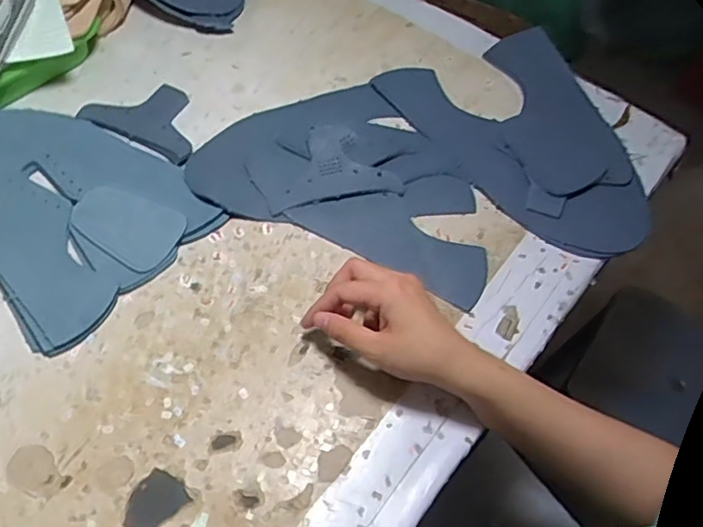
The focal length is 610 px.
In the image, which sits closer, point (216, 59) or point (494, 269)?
point (494, 269)

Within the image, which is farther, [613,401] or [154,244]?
[613,401]

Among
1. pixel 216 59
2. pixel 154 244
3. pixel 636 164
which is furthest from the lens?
pixel 216 59

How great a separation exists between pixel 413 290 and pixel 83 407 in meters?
0.254

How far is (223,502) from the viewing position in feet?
1.352

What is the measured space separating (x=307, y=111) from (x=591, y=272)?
30.7 centimetres

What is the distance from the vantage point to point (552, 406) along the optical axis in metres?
0.436

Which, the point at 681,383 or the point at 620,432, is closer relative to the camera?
the point at 620,432

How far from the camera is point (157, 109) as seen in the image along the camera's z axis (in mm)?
598

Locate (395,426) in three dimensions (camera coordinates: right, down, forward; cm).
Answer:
(3.2, 12.0, 44.8)

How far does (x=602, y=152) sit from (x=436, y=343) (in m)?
0.301

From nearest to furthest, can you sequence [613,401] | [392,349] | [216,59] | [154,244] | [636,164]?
[392,349] → [154,244] → [636,164] → [216,59] → [613,401]

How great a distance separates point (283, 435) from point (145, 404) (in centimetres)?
10.4

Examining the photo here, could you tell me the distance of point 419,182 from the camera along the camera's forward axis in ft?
1.859

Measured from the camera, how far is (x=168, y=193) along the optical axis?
1.780 feet

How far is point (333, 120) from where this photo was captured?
59.6 centimetres

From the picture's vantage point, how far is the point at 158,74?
0.641 m

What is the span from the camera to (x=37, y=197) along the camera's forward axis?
534 millimetres

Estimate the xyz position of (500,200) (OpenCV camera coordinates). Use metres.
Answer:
(0.138, -0.058, 0.561)

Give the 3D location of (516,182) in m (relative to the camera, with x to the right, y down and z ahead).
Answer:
(0.153, -0.075, 0.565)

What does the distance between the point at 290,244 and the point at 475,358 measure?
19.4 cm

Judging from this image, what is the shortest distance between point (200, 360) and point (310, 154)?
0.221 meters

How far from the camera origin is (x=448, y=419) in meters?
0.456
